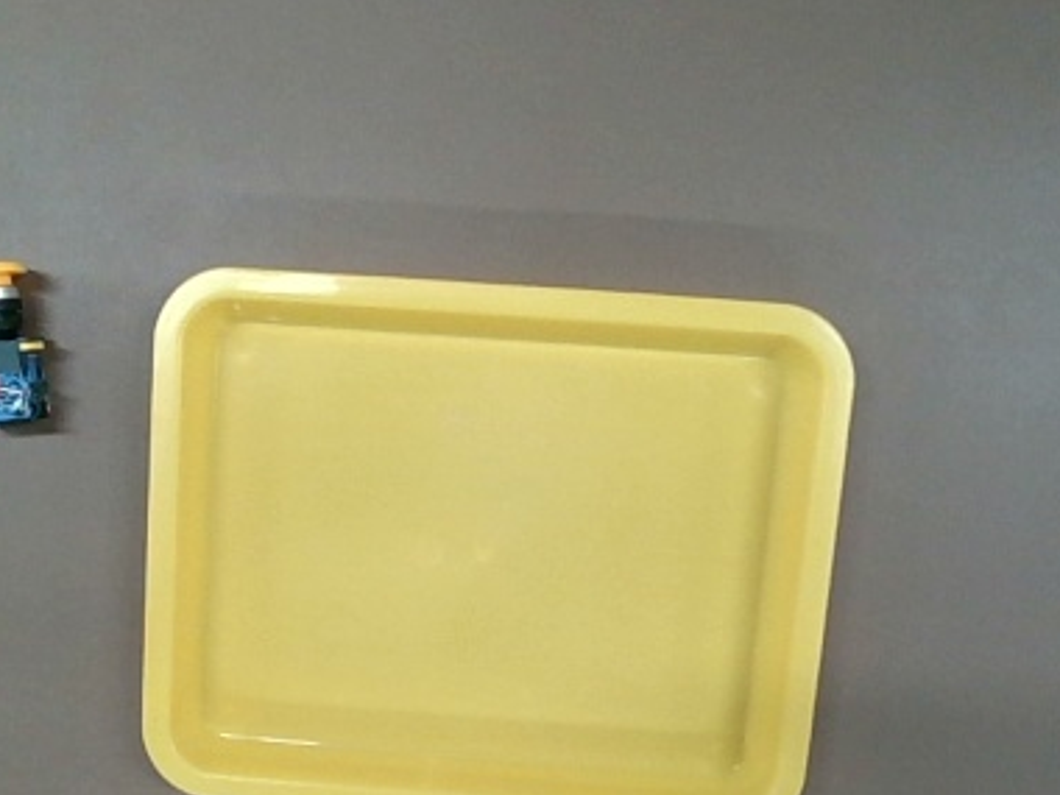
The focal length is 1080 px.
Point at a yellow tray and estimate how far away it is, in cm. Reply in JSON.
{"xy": [495, 305], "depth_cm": 51.6}
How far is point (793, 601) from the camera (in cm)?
53.5
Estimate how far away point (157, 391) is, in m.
0.528
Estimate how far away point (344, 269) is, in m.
0.540
